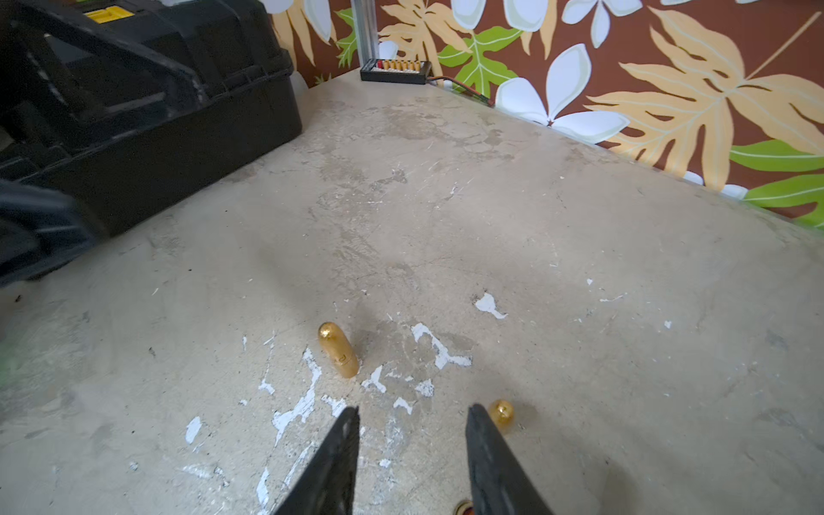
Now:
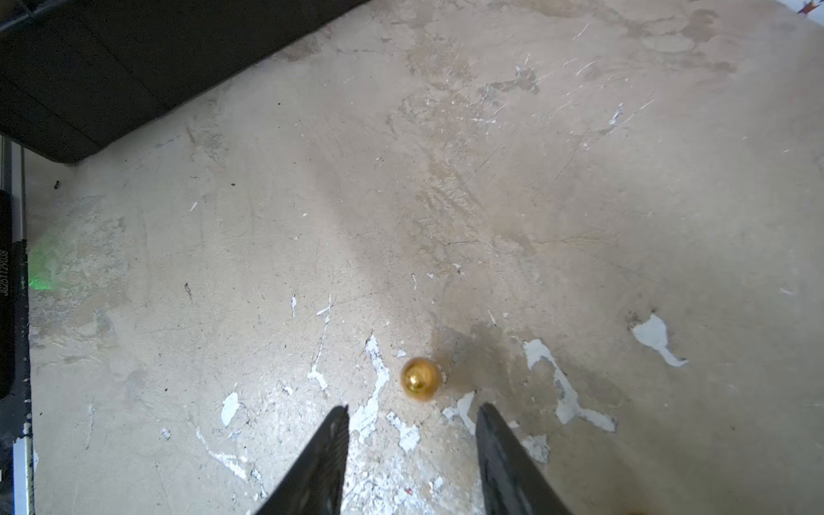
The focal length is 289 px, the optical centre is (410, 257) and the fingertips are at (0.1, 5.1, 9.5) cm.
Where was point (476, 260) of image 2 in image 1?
[376, 284]
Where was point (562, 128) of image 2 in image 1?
[423, 200]
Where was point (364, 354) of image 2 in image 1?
[301, 362]
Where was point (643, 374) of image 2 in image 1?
[484, 327]
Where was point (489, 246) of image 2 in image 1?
[384, 274]
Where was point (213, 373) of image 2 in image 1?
[177, 407]
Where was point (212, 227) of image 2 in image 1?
[172, 303]
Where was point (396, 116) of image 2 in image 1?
[315, 207]
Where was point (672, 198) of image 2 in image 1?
[489, 227]
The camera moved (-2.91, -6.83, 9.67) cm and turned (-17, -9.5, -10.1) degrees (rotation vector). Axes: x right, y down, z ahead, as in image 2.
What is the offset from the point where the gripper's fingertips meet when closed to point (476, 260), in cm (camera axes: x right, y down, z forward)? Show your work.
Same point in image 1: (376, 284)
Lens distortion: small
Without the rotation = (376, 284) rotated by (17, 9.5, 10.1) degrees = (427, 195)
Shift in y = 195 - 260 = -65 px
Pixels from centre = 195 - 257 = -62 px
Depth = (focal length * move down - pixels from centre * move ahead) / shift = (289 * (-6.83) - (-62) * 9.67) / (-65) = (-1973.87 - (-599.54)) / (-65) = -1374.33 / (-65) = 21.1 cm
Right of the camera = (x - centre x) * depth / focal length = (476 - 410) * 21.1 / 289 = 4.8 cm
Down from the camera = (y - centre y) * depth / focal length = (260 - 257) * 21.1 / 289 = 0.2 cm
From the fingertips = (right, down, depth) - fingertips = (4.8, 0.2, 21.1) - (0.1, 5.1, 9.5) = (4.7, -4.9, 11.6) cm
Between the fingers? no
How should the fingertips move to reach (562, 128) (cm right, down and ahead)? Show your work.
Same point in image 1: (423, 200)
Lens distortion: small
Without the rotation = (423, 200) rotated by (17, 9.5, 10.1) degrees = (496, 108)
Shift in x = 496 - 562 = -66 px
Pixels from centre = 496 - 410 = 86 px
Depth = (focal length * move right - pixels from centre * move ahead) / shift = (289 * (-2.91) - 86 * 9.67) / (-66) = (-840.99 - 831.62) / (-66) = -1672.61 / (-66) = 25.3 cm
Right of the camera ≈ 13.3 cm
Down from the camera ≈ -10.5 cm
From the fingertips = (right, down, depth) - fingertips = (13.3, -10.5, 25.3) - (0.1, 5.1, 9.5) = (13.2, -15.6, 15.8) cm
Between the fingers? no
